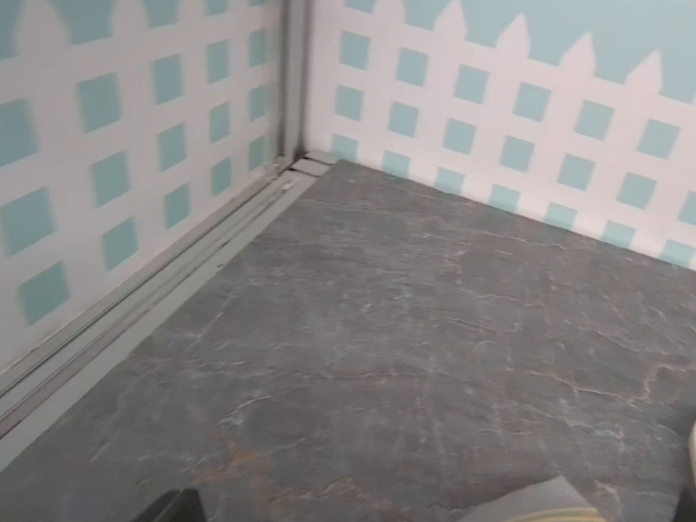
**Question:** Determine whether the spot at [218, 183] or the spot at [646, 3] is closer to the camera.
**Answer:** The spot at [646, 3]

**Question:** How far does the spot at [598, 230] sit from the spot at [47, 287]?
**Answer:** Approx. 45.5 centimeters

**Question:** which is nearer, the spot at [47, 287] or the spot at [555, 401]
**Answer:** The spot at [555, 401]

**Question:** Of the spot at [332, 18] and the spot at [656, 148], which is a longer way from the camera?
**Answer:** The spot at [332, 18]

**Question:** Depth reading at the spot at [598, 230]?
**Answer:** Approx. 47.1 centimeters

